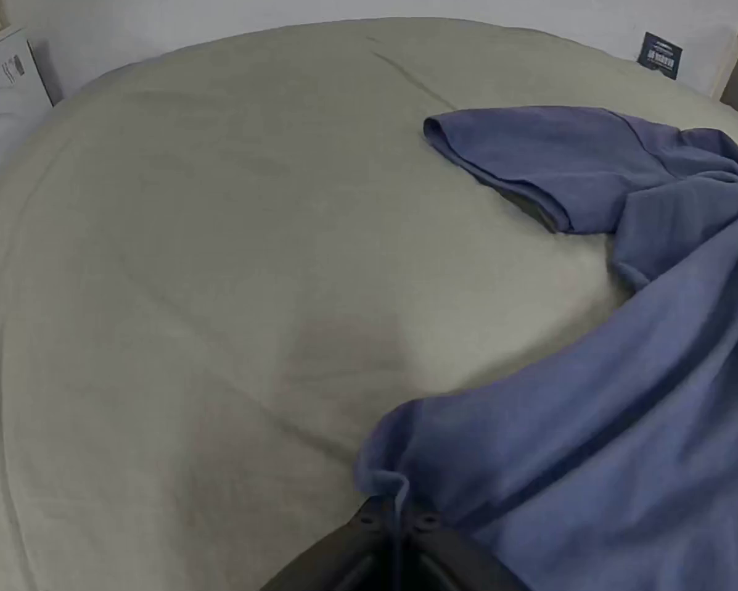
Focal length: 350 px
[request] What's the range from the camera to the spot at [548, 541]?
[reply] 0.095 m
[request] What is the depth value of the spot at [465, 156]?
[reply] 0.214 m
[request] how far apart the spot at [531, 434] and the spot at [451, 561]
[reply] 0.065 m
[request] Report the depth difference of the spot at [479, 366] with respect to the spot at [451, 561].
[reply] 0.074 m
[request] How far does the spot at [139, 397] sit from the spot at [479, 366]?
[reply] 0.147 m
